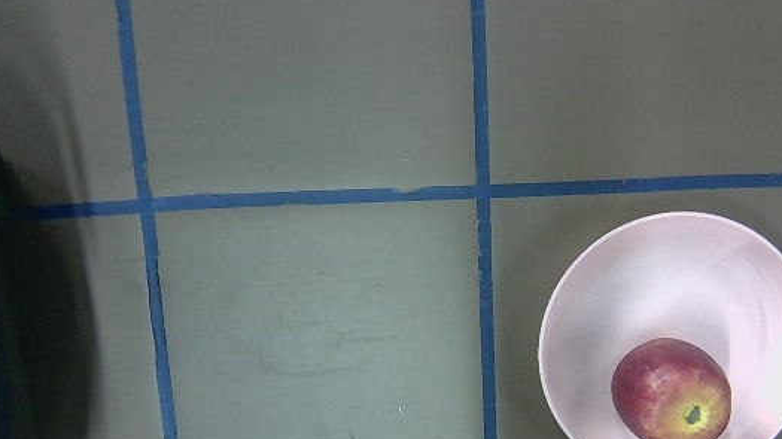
1. If someone claimed the bowl seen at column 694, row 277 is larger than the apple, would they be in error?
No
2. Along a one-metre shelf, which could you line up more of, end to end: the bowl seen at column 694, row 277 or the apple?
The apple
3. Which side edge, left or right, could the apple reach with the shorter sideways trip?
Right
4. Would the centre of the photo get closer to the apple if the apple were nudged slightly rightward?
No
